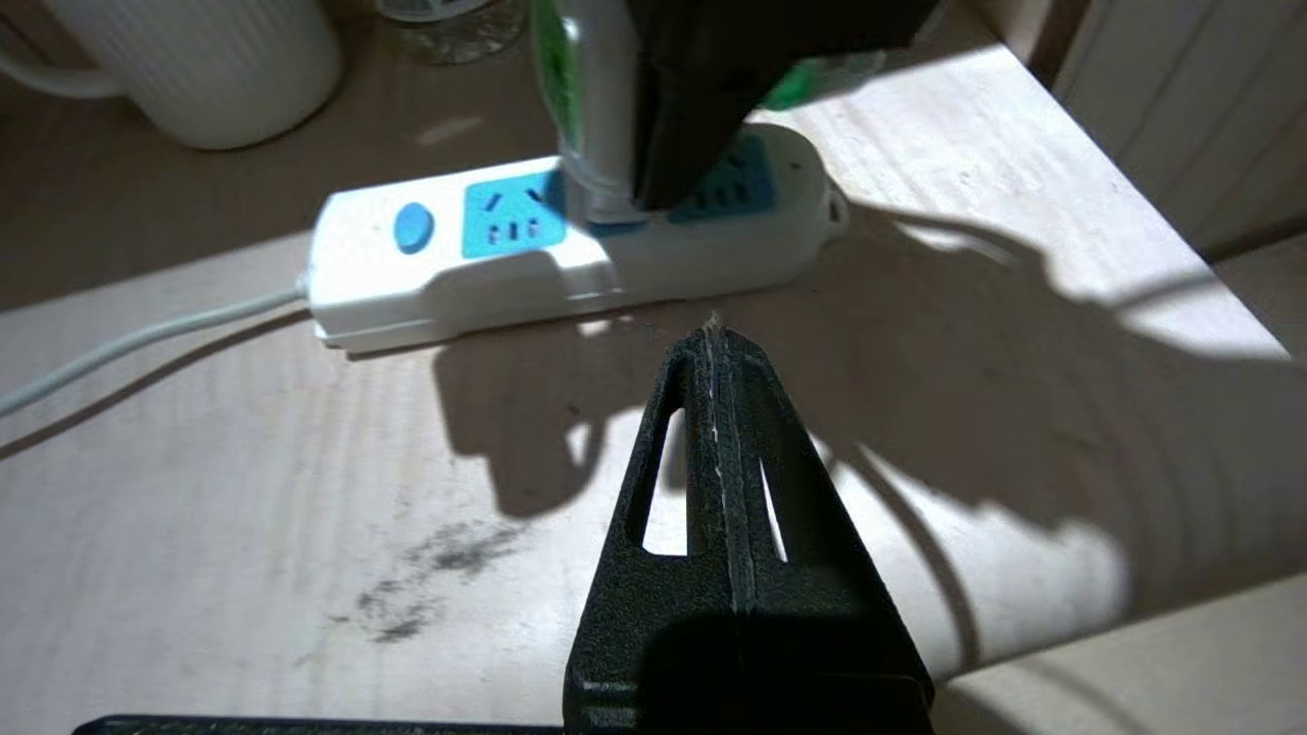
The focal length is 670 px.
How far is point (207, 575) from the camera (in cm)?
19.4
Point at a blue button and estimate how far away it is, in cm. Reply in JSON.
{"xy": [415, 223], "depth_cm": 21.0}
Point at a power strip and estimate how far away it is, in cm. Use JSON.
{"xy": [455, 253], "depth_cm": 20.5}
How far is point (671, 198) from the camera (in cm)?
17.9
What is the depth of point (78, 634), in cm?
19.0
